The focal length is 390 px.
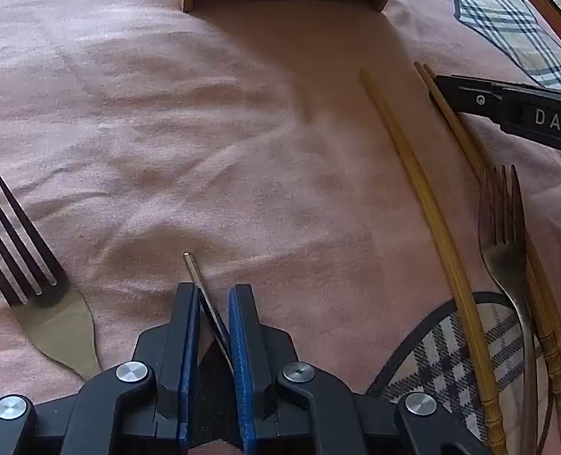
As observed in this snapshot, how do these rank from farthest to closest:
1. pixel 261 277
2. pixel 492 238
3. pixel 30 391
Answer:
pixel 492 238, pixel 261 277, pixel 30 391

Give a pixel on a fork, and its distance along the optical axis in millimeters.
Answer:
[27, 259], 126 millimeters

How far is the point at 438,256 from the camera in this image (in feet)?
0.602

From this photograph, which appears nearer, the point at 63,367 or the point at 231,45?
the point at 63,367

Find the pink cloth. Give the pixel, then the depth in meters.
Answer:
[77, 79], 0.161 meters

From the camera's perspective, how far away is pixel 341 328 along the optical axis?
0.155 m

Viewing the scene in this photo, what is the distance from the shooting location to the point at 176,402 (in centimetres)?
7.2

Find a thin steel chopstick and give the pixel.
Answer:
[196, 275]

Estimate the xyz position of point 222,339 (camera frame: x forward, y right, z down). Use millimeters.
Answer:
(137, -19, 39)

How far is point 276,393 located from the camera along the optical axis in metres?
0.078

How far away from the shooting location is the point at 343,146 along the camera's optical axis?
19.1 centimetres

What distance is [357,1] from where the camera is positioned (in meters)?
0.255

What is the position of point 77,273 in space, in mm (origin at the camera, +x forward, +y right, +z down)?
(131, -72, 18)

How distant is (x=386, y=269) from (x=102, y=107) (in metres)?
0.144

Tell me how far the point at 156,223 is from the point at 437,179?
0.145 meters

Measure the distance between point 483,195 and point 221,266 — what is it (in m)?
0.152

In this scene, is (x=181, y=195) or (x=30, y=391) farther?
(x=181, y=195)

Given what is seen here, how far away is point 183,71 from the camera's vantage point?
0.180 m

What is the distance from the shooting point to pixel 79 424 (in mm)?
60

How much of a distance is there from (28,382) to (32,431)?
6.7 cm
